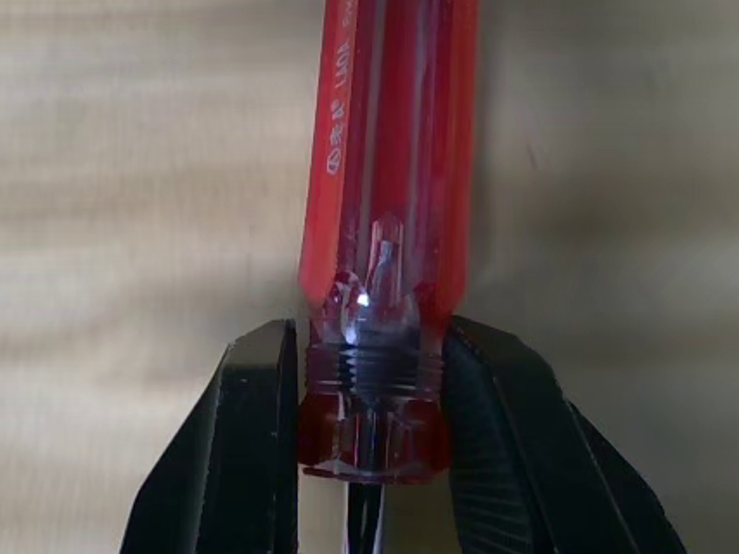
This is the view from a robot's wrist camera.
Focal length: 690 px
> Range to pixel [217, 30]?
I'd say 12.4 centimeters.
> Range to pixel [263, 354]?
I'd say 8.5 centimeters.
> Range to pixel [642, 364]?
I'd say 10.4 centimeters.
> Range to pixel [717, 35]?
I'd say 11.8 centimeters.
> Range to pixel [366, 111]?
I'd say 9.3 centimeters.
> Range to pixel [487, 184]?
I'd say 11.1 centimeters.
